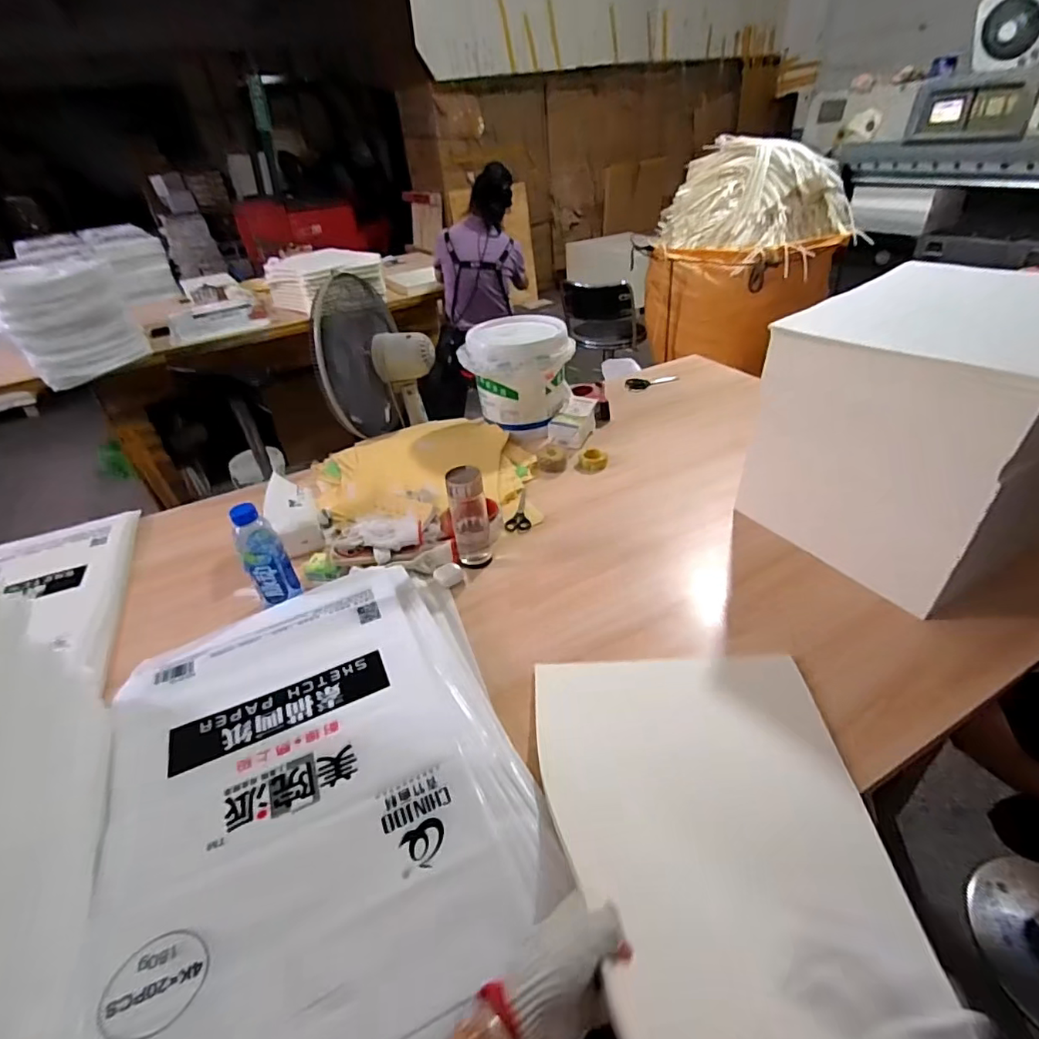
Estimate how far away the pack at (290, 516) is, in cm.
107.1
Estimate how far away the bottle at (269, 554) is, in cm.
90.1
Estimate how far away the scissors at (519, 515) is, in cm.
115.0
